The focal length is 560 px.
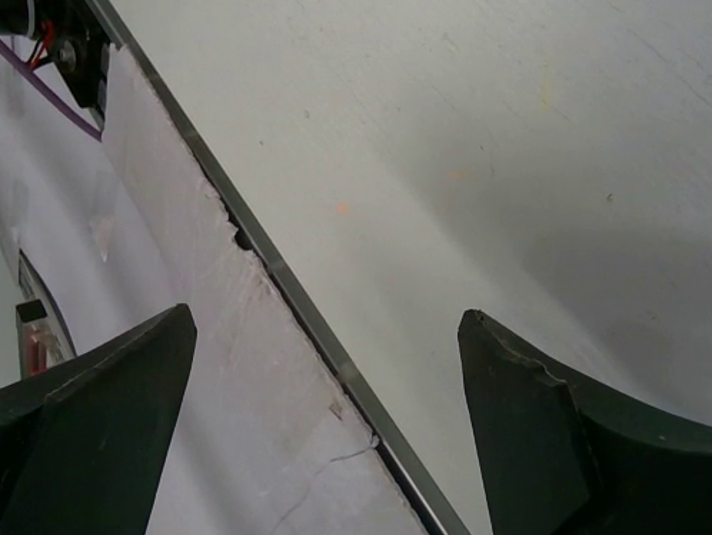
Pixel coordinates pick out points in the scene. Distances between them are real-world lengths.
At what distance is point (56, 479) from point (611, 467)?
75 millimetres

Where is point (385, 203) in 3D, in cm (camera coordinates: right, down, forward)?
(1.1, -2.3, 20.6)

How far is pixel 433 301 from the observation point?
0.200 metres

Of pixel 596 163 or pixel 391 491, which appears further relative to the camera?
pixel 391 491

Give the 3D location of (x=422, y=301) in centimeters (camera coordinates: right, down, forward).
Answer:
(2.4, 1.2, 20.5)

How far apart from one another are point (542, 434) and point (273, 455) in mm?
267

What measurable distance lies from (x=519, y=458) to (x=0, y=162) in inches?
32.22

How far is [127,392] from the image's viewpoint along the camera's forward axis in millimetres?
105

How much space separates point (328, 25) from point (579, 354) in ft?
0.465

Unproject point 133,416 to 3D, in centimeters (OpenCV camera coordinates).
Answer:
(-4.3, 2.9, 10.8)

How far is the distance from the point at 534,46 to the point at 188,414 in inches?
14.85

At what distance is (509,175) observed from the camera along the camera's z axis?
0.164 meters

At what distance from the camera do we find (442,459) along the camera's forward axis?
0.220m

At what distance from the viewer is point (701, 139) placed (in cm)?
12.5

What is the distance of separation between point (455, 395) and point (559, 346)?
0.051 metres

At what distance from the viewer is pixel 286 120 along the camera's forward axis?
0.774ft

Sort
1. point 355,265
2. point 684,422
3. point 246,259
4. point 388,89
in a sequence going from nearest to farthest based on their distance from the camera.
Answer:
point 684,422, point 388,89, point 355,265, point 246,259

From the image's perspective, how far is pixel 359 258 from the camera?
22.5cm

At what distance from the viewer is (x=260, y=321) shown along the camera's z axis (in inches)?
11.46

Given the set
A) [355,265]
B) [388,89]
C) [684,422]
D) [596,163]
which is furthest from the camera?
[355,265]

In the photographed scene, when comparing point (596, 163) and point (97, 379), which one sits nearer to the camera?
point (97, 379)

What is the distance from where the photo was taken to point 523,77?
152 mm

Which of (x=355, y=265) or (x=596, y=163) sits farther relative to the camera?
(x=355, y=265)
